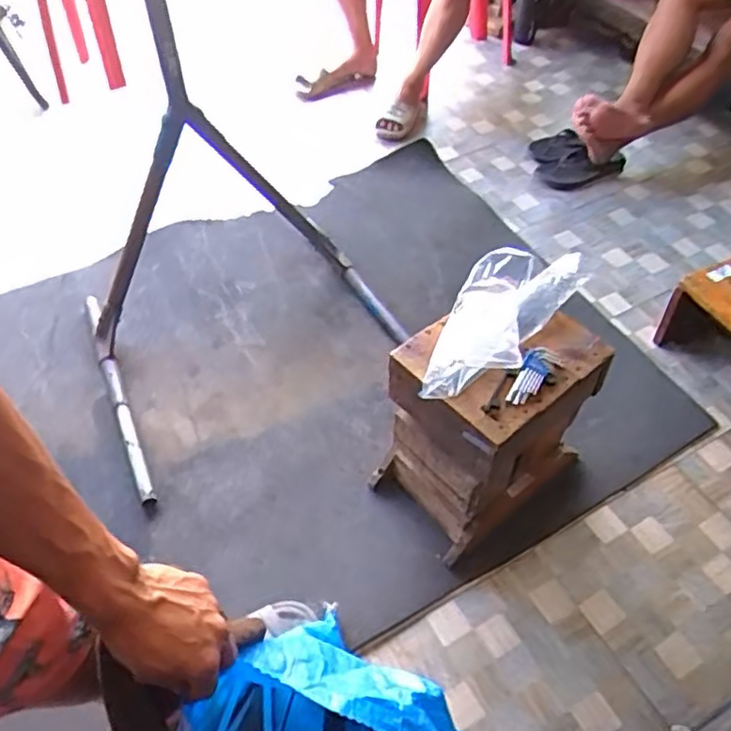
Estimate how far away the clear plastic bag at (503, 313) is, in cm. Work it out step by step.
Edges: (533, 254), (423, 399)
True span: about 31.2 cm
Span in pixels = sqrt((533 - 423)^2 + (399 - 254)^2) = 182 px
Focal length: about 670 px
Distance from the camera = focal length * true span / span in pixels = 670 * 31.2 / 182 = 114.9 cm
